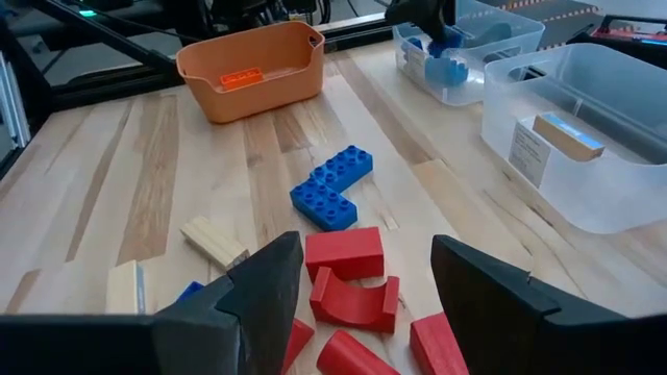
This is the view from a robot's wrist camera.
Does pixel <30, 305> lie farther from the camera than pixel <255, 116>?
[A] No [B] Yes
[A] No
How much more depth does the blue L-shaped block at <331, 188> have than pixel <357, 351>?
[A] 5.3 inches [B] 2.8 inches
[A] 5.3 inches
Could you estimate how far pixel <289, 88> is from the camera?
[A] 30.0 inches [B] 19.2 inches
[B] 19.2 inches
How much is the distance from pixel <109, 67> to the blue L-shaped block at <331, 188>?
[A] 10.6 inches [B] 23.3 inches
[B] 23.3 inches
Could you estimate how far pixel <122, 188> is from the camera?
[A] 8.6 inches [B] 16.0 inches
[B] 16.0 inches
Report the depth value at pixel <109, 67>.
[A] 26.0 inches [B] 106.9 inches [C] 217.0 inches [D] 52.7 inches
[A] 26.0 inches
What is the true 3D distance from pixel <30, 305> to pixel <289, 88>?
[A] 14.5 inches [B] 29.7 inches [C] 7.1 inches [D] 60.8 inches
[A] 14.5 inches
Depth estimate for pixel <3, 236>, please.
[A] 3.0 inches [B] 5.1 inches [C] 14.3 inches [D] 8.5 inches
[C] 14.3 inches
